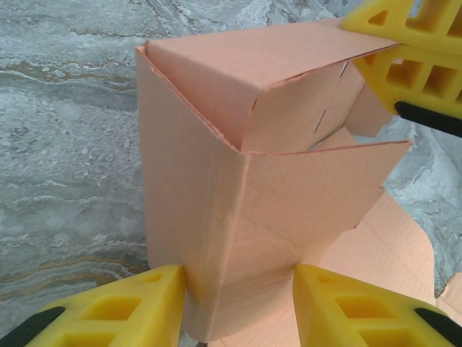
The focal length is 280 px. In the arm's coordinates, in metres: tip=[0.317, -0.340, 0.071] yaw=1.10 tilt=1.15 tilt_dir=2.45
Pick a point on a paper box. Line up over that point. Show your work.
Paper box: pixel (217, 181)
Spot straight below the gripper: (238, 280)
Offset right in the image: about -0.024 m
Offset up in the image: about 0.006 m
Image right, in the arm's axes = (cos(yaw), sin(yaw)) = (cos(1.10), sin(1.10)) = (0.454, 0.891)
Image up, in the arm's axes = (-sin(yaw), cos(yaw)) = (-0.891, 0.454)
Move = offset right * image right + offset up * image up = -0.024 * (0.454, 0.891) + 0.006 * (-0.891, 0.454) = (-0.016, -0.019) m
Goal = tip + move = (0.317, -0.340) + (-0.016, -0.019) = (0.301, -0.359) m
Length of the move = sqrt((-0.016)^2 + (-0.019)^2) = 0.025 m
Already lined up (within 0.02 m)? 0.025 >= 0.02, so no
